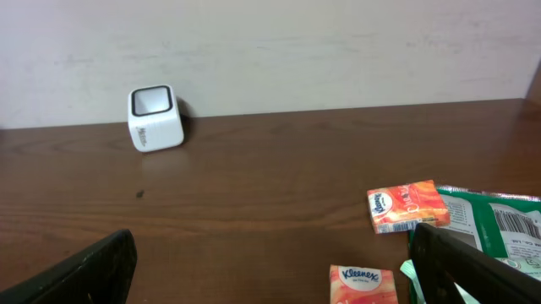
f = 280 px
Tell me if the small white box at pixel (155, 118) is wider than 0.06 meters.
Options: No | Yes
Yes
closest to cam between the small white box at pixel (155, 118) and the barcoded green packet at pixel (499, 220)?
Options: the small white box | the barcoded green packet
the barcoded green packet
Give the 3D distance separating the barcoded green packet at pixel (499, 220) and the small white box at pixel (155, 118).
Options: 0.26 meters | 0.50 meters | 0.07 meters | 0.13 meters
0.50 meters
